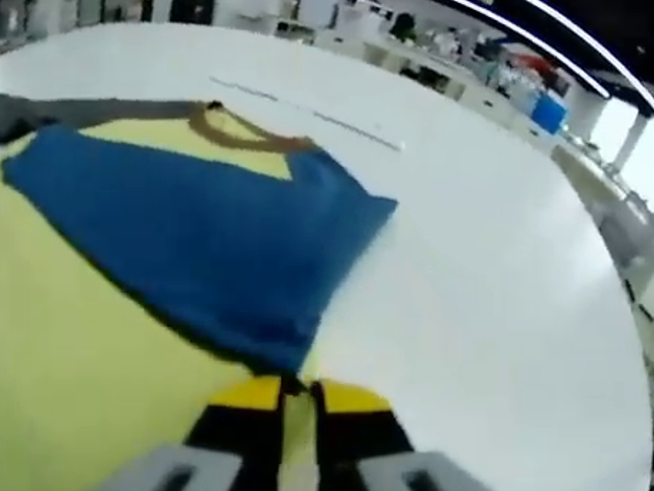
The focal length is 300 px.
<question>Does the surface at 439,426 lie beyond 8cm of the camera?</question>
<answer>yes</answer>
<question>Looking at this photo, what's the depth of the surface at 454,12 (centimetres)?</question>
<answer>Maybe 465.0cm.</answer>
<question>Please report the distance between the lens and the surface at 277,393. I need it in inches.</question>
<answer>3.6in, roughly.</answer>
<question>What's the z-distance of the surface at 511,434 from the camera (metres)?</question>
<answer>Roughly 0.124m from the viewpoint.</answer>
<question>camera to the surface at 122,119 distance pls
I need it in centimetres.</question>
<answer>About 23.8cm.</answer>
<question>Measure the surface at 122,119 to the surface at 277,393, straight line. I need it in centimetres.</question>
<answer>Around 30.4cm.</answer>
